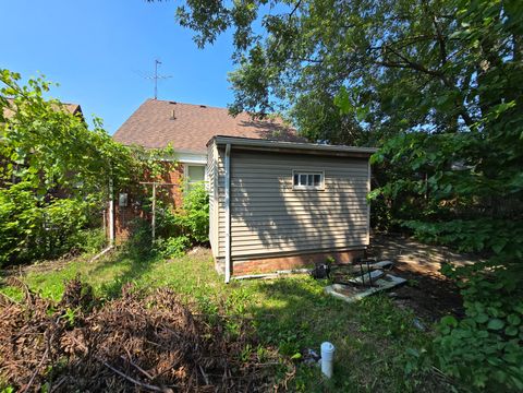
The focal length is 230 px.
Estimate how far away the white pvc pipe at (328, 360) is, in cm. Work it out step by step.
Opposite edges: (327, 341), (327, 378)
Real size ≈ 39.3 cm
Size in pixels = 378 - 341 = 37 px
Depth = focal length * real size / size in pixels = 230 * 39.3 / 37 = 244.3 cm
